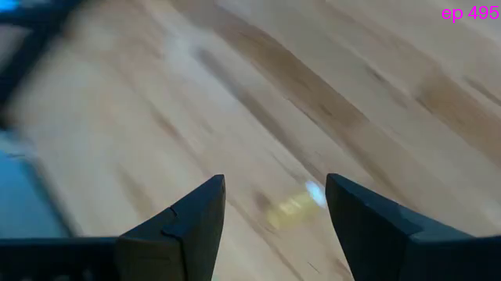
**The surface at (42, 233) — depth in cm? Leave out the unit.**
40.2

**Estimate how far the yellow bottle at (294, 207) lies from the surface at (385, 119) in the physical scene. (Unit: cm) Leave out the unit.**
13.9

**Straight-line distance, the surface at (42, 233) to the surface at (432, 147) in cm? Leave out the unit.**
56.1

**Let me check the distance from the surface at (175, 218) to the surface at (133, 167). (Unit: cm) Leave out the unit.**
33.3

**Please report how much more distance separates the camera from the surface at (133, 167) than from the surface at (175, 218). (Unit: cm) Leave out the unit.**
29.5

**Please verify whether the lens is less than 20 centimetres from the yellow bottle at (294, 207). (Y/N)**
N

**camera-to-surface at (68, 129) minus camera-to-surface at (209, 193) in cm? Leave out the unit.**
32.4

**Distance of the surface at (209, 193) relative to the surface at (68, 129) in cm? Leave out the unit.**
43.5

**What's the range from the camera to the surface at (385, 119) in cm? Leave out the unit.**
27.0

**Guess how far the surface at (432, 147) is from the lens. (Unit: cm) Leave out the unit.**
25.5

